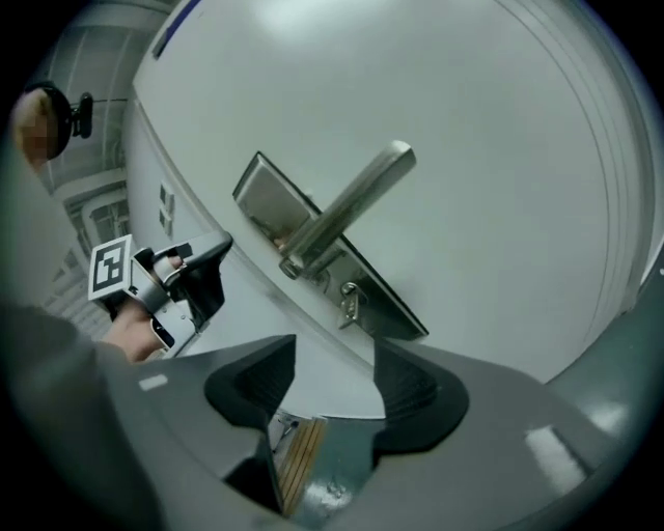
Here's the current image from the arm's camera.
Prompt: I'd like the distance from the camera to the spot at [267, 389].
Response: 6.2 cm.

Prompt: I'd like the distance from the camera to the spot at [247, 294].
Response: 35.9 cm.

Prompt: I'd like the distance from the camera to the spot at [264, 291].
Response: 36.0 cm.

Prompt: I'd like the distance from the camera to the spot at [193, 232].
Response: 35.3 cm.

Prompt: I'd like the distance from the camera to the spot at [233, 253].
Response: 33.3 cm.

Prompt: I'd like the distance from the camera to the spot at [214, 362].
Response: 4.6 cm.

